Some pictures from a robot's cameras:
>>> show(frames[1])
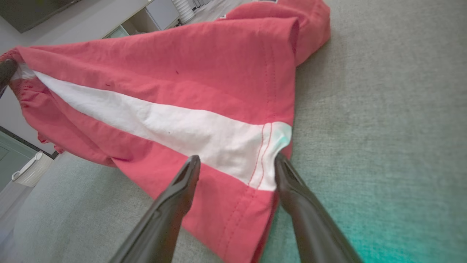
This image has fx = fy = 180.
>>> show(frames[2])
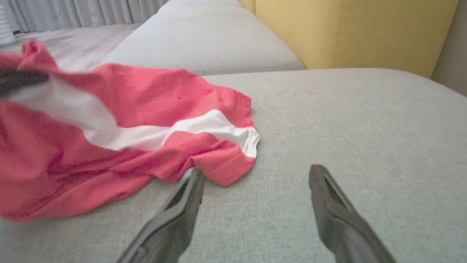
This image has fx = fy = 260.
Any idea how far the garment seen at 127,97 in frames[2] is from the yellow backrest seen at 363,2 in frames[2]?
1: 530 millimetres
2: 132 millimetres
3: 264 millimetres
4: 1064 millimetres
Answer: 1
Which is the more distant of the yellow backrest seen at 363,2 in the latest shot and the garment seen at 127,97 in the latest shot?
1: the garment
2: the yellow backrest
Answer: 2
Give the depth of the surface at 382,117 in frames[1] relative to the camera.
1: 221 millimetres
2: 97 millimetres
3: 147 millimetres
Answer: 2
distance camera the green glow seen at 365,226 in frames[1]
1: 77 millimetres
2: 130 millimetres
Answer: 1
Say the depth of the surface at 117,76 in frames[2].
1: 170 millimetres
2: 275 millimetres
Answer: 2
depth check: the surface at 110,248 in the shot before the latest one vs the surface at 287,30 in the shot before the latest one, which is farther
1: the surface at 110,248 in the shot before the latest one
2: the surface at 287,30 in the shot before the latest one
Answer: 1
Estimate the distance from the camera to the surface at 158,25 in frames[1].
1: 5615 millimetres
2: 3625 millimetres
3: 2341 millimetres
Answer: 3
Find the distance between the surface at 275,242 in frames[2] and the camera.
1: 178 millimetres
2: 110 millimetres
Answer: 1
